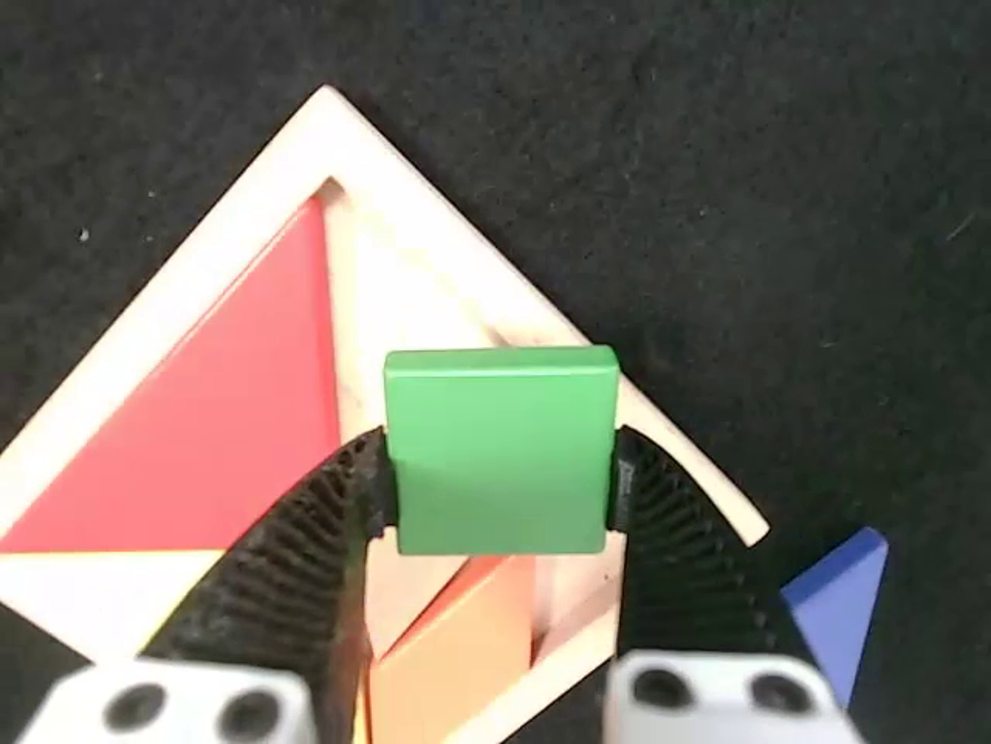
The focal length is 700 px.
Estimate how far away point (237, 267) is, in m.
0.12
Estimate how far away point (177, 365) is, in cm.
12.8
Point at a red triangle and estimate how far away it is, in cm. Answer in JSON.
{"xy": [217, 420], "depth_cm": 13.3}
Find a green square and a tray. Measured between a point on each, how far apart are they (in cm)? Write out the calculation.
Green square: pixel (499, 434), depth ≈ 11.7 cm
Tray: pixel (440, 239), depth ≈ 12.5 cm
Offset in the image plane ≈ 3.6 cm
Depth offset = 12.5 - 11.7 = 0.8 cm
Straight-line distance = √(offset in the image plane² + depth offset²) = √(3.6² + 0.8²) = 3.7 cm
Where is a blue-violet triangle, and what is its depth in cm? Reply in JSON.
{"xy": [836, 588], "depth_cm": 14.8}
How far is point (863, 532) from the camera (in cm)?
15.2
